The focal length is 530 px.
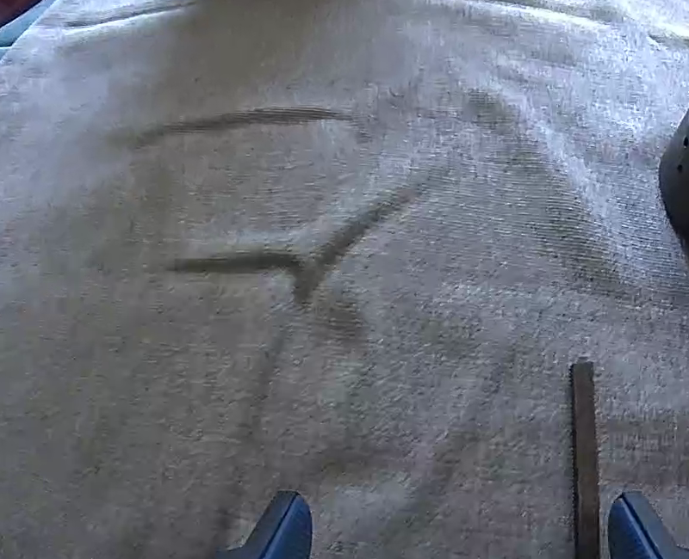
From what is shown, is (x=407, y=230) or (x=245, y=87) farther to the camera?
(x=245, y=87)

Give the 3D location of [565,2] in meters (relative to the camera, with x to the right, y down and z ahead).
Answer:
(0.111, -0.160, 0.247)

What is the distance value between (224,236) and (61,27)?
24.8cm

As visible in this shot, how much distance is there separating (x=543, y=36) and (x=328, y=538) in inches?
9.30

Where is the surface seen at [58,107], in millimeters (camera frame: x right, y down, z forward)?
(-154, -95, 241)

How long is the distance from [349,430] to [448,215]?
7.9 centimetres

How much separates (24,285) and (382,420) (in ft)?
0.496

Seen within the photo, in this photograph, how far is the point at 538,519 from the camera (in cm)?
12.3

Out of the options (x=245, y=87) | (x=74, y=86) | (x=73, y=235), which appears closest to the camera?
(x=73, y=235)

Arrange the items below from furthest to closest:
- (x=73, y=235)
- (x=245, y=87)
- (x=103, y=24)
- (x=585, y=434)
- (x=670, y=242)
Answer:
1. (x=103, y=24)
2. (x=245, y=87)
3. (x=73, y=235)
4. (x=670, y=242)
5. (x=585, y=434)

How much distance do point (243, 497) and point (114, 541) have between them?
0.147ft

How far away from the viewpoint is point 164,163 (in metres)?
0.204

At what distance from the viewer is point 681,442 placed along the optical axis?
12.7 centimetres

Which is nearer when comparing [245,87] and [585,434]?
[585,434]

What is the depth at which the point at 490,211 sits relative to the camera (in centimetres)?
17.4

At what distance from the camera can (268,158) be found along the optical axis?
0.647ft

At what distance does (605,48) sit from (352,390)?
0.682 feet

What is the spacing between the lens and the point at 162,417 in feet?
0.493

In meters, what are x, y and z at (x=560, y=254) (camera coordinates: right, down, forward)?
(0.070, -0.009, 0.163)

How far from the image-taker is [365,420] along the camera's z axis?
0.143m

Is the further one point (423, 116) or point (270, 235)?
point (423, 116)

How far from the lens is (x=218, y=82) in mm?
228

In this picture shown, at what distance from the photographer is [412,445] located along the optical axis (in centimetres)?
13.8
